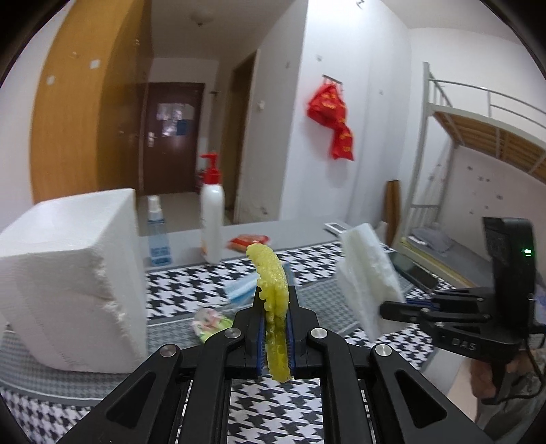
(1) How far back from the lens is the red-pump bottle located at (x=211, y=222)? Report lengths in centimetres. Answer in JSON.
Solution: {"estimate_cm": 34.7}
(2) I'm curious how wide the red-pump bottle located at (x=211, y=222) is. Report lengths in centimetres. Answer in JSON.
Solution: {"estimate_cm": 4.1}
